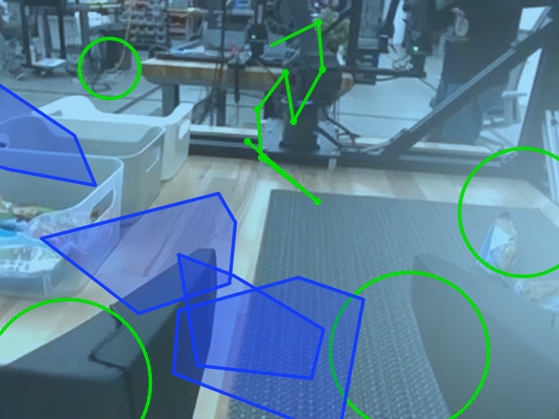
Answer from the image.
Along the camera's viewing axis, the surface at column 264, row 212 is 59.2 cm out.
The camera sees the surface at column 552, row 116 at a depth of 71.7 cm.
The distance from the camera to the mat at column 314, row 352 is 36.5 cm.
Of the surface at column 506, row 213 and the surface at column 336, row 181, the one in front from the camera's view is the surface at column 506, row 213.
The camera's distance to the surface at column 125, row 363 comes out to 6.0 cm.
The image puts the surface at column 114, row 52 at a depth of 452.4 cm.
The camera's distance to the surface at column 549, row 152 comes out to 70.6 cm.
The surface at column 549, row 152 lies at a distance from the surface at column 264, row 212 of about 44.8 cm.
